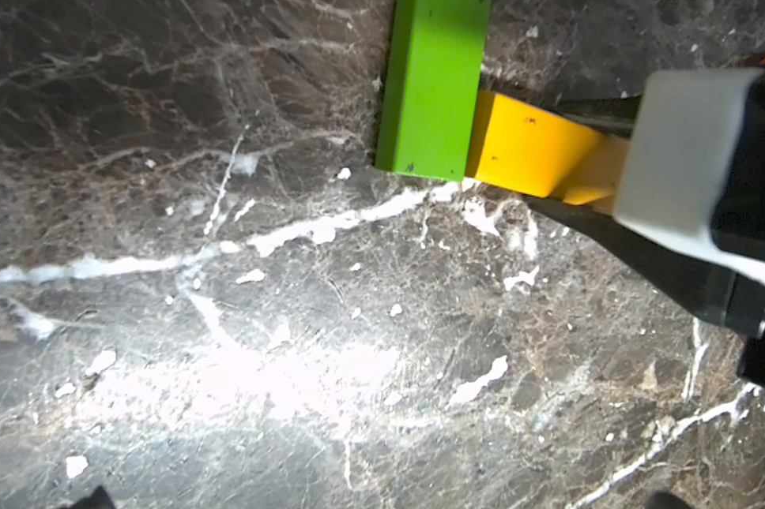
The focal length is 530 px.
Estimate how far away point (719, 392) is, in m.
0.308
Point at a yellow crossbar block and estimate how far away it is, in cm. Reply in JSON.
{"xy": [535, 154], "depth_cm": 19.9}
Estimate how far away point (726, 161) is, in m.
0.090
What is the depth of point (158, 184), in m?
0.157
